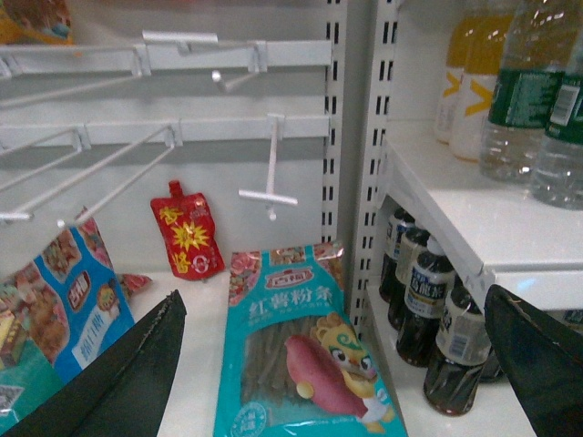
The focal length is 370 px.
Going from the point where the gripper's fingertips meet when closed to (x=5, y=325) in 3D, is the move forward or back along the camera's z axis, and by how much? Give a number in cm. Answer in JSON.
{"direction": "forward", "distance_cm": 18.6}

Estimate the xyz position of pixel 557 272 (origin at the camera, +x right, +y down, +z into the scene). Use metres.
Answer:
(0.187, 0.034, 0.267)

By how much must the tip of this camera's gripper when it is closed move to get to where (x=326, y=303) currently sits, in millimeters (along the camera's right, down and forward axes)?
(27, 85, 410)

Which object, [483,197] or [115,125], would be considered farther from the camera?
[115,125]

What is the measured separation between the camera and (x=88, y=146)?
512 millimetres

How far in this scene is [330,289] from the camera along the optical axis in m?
0.545

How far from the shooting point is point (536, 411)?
3.26 inches

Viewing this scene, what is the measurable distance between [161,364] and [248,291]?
503 mm

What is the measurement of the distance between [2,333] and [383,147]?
0.498 metres

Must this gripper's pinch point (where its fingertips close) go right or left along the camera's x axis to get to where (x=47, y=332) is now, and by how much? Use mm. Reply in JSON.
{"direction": "left", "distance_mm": 224}

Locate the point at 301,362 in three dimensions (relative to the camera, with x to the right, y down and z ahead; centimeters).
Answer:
(0.0, 15.9, 42.6)

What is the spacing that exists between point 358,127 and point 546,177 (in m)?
0.298

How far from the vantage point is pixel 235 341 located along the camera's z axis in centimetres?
49.1

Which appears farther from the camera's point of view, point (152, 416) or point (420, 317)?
point (420, 317)

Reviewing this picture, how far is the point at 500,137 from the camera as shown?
0.378 meters

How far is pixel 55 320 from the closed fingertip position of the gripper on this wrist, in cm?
32.1

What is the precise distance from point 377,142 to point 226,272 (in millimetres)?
341

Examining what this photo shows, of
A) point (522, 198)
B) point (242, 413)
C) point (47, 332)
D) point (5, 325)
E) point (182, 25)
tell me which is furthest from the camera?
point (182, 25)

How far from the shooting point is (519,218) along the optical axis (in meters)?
0.325

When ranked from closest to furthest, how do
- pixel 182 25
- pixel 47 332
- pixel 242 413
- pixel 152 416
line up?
pixel 152 416
pixel 47 332
pixel 242 413
pixel 182 25

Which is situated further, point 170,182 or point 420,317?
point 170,182

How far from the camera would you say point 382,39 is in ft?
1.646

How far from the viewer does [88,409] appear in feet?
0.203

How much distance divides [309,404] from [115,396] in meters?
0.359

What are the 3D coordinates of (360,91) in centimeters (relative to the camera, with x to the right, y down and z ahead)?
(9.0, -20.3, 55.2)

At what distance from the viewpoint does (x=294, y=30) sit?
19.07 inches

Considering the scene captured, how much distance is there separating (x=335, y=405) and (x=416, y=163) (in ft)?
0.966
